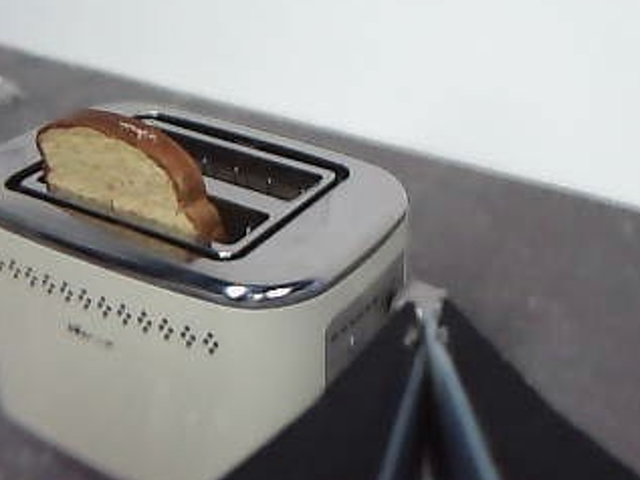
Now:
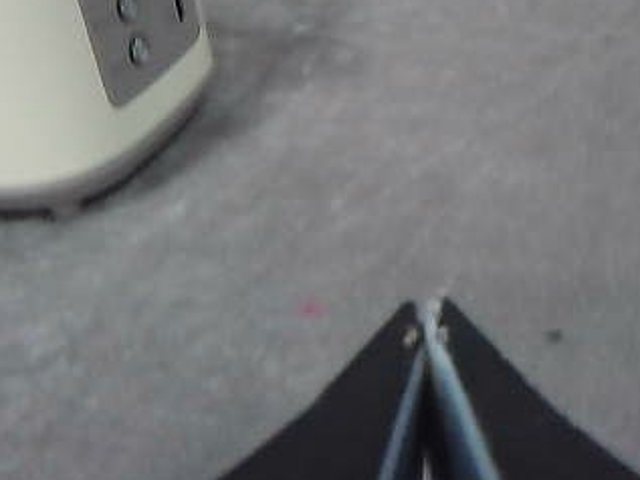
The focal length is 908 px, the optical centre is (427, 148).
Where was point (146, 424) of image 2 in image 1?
out of view
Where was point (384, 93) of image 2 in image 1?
hidden
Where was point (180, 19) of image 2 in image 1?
hidden
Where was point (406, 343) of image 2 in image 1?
on the gripper
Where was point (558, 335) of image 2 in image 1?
out of view
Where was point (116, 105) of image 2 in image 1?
hidden
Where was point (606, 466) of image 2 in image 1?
on the gripper
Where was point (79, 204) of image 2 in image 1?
out of view
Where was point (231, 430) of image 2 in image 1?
out of view
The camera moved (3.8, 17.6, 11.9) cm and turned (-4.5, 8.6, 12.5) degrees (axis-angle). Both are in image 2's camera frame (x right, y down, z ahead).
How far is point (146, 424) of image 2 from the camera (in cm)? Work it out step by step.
Match in image 1: out of view, so can't triangulate
Depth by eye ≈ 29.2 cm
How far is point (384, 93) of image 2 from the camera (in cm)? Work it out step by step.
Match in image 1: hidden, so can't triangulate
Depth by eye ≈ 47.8 cm
